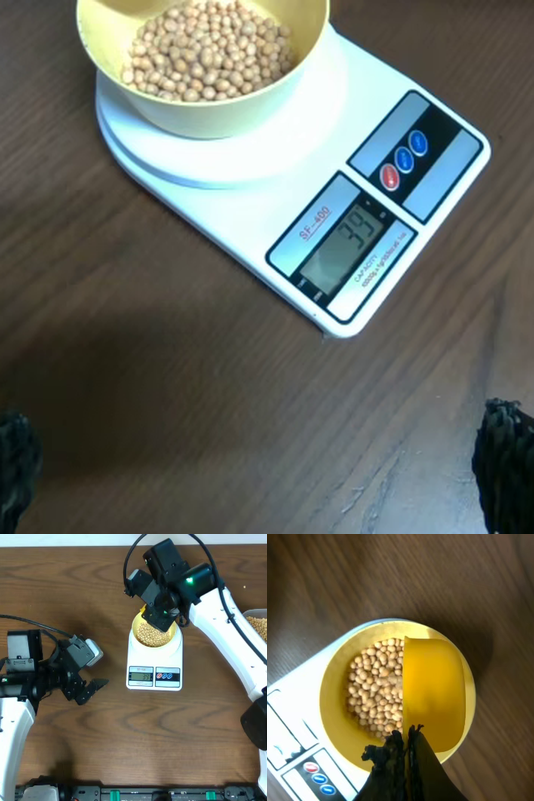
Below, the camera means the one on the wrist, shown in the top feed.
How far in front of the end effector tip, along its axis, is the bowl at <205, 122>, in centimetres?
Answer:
Approx. 16.3cm
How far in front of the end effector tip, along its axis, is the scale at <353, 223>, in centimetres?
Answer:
Approx. 17.1cm
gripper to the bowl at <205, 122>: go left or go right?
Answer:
Left
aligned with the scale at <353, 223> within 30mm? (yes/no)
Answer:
No
